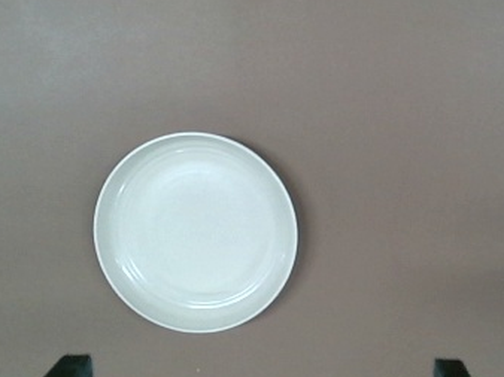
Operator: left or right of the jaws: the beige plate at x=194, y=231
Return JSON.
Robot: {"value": "left"}
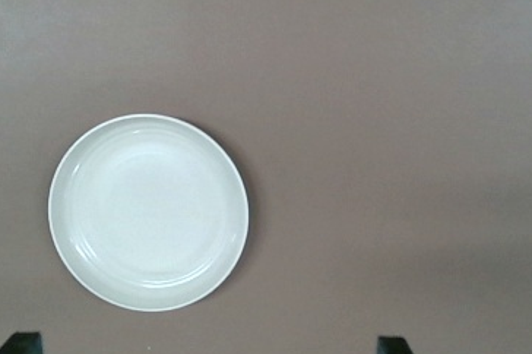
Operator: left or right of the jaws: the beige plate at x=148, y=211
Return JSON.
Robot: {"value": "left"}
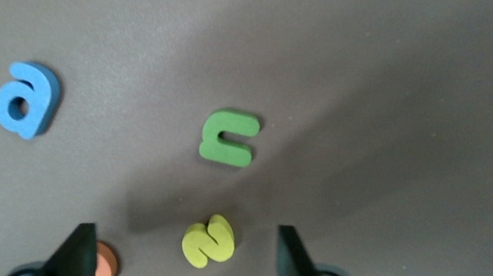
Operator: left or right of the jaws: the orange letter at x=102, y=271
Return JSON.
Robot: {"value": "left"}
